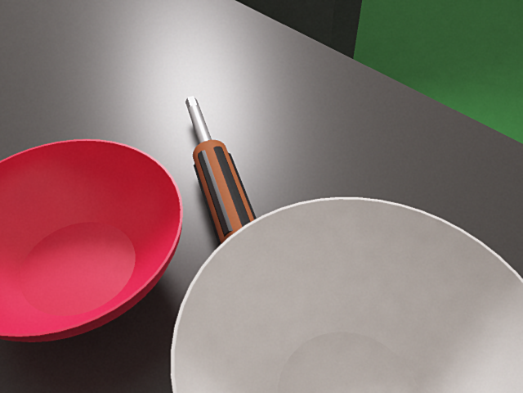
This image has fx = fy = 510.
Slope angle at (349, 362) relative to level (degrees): 0 degrees
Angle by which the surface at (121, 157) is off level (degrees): 69 degrees
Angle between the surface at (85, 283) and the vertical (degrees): 90 degrees
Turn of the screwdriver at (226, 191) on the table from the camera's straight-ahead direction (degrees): 17 degrees
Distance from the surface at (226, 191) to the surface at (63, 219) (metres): 0.086 m
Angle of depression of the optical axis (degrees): 48 degrees
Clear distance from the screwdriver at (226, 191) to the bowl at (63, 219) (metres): 0.022 m
